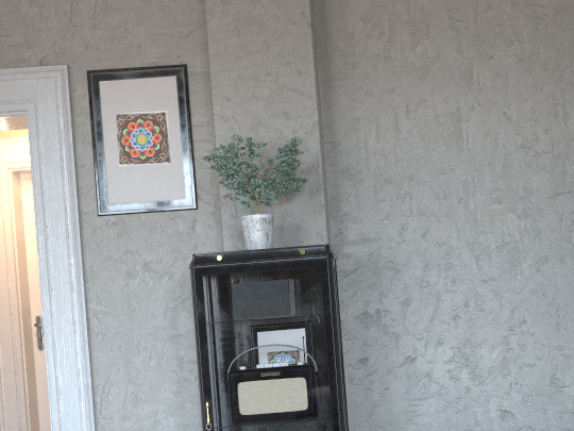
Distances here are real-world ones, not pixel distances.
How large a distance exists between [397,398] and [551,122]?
58.8 inches

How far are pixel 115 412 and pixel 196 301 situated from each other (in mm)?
954

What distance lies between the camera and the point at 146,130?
4.55 metres

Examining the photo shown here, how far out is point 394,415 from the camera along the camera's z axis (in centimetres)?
435

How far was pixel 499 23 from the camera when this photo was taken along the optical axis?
443 cm

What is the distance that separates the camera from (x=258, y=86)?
4.32 metres

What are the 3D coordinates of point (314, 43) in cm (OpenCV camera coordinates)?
(13, -79, 440)

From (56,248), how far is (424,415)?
73.7 inches

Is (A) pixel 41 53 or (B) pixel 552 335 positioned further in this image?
(A) pixel 41 53

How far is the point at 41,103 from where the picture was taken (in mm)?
4598

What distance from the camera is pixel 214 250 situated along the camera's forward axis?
449 cm

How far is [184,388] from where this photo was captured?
176 inches

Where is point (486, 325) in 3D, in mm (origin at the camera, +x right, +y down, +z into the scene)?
(933, 513, 4336)

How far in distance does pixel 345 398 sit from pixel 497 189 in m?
1.22

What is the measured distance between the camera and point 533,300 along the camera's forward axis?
4.32 meters

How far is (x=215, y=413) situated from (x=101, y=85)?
66.3 inches

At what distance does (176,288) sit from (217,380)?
0.78 metres

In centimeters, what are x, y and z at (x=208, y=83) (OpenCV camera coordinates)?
(-35, -61, 455)

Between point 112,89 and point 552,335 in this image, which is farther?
point 112,89

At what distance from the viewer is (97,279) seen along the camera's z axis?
4537mm
